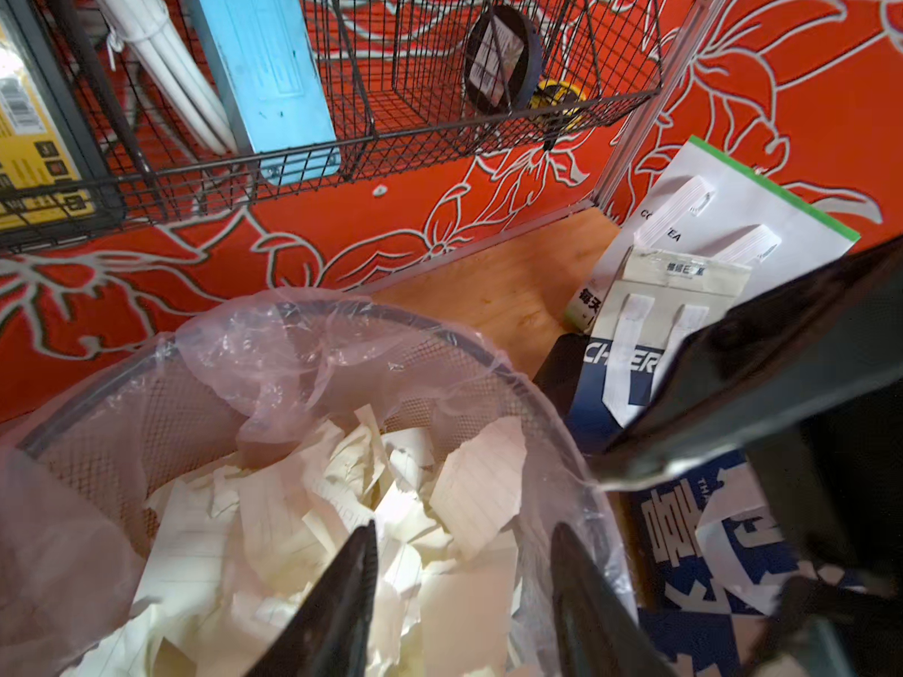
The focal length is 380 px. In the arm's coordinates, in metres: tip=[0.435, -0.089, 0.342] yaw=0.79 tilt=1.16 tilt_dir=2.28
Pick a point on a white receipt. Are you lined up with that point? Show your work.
White receipt: at (477, 489)
Spot straight below the gripper: (417, 596)
Error right in the image: about 0.028 m
Error up in the image: about 0.044 m
Image right, in the arm's axes = (cos(yaw), sin(yaw)) = (cos(0.79), sin(0.79)) = (0.704, 0.710)
Image up, in the arm's axes = (-sin(yaw), cos(yaw)) = (-0.710, 0.704)
Move = error right * image right + error up * image up = 0.028 * (0.704, 0.710) + 0.044 * (-0.710, 0.704) = (-0.012, 0.051) m
Target = tip + move = (0.435, -0.089) + (-0.012, 0.051) = (0.423, -0.038) m
Distance to move = sqrt((-0.012)^2 + 0.051^2) = 0.052 m
Lined up (within 0.02 m)? 0.052 >= 0.02, so no
